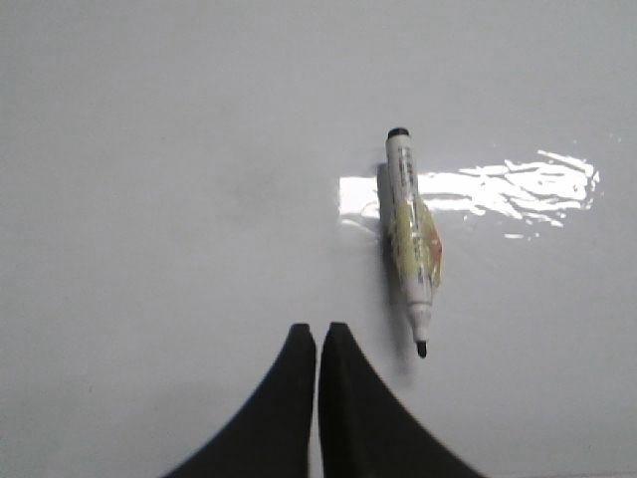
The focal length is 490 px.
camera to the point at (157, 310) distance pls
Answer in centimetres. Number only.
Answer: 27.1
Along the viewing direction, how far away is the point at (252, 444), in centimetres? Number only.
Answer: 6.8
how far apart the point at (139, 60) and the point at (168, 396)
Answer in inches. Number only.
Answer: 8.8
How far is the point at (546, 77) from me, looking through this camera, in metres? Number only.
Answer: 0.348
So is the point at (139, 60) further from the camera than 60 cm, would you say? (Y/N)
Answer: N.
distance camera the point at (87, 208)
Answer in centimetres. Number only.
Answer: 29.5
